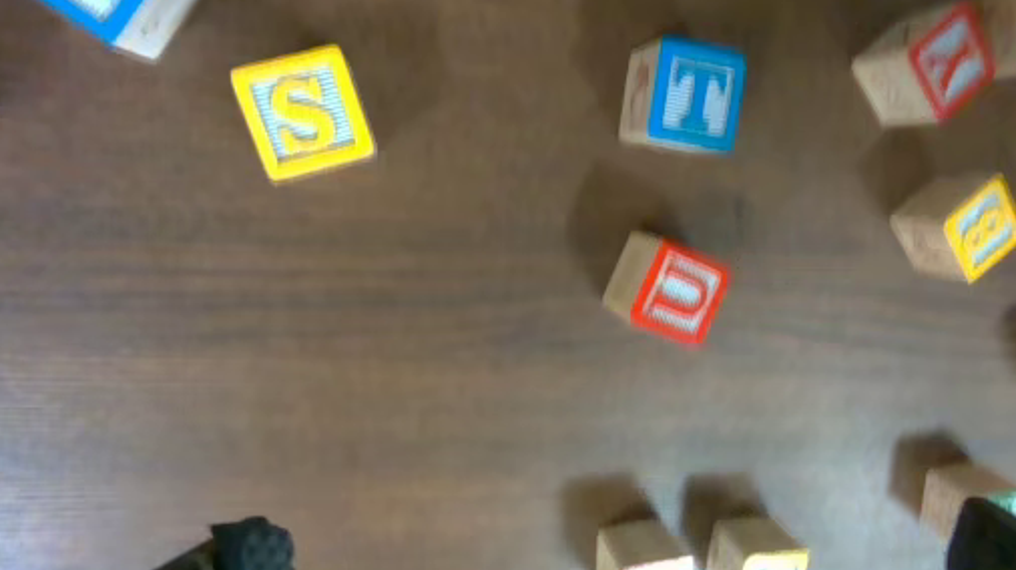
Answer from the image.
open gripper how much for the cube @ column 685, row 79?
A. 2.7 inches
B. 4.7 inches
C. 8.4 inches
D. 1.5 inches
D
